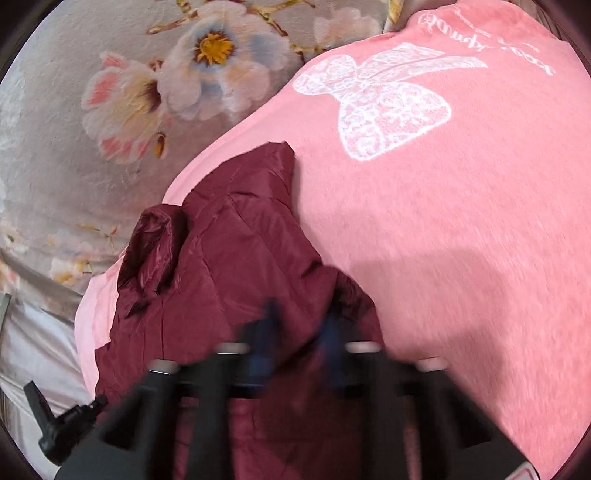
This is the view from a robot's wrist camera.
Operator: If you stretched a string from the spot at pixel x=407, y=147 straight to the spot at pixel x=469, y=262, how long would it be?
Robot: 0.094 m.
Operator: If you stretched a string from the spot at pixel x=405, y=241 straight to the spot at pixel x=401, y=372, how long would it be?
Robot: 0.073 m.
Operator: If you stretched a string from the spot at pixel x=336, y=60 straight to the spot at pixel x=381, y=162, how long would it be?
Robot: 0.264 m.
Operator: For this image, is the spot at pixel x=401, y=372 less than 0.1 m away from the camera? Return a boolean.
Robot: True
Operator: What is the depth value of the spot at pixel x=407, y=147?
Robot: 0.138 m.
